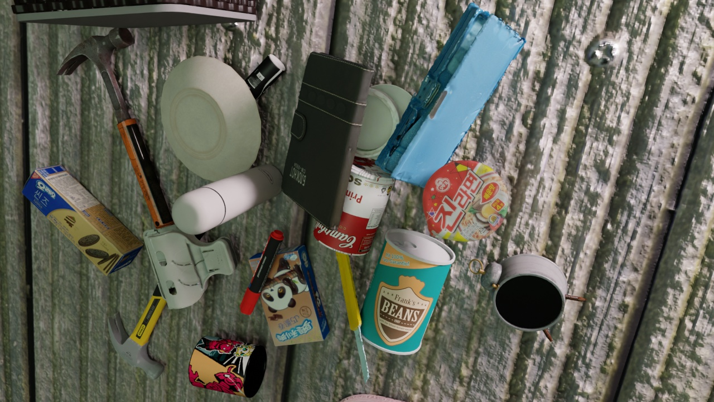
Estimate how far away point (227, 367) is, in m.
0.807
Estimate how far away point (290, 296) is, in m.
0.788
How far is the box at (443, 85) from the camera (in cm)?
64.9
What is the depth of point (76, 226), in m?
0.833
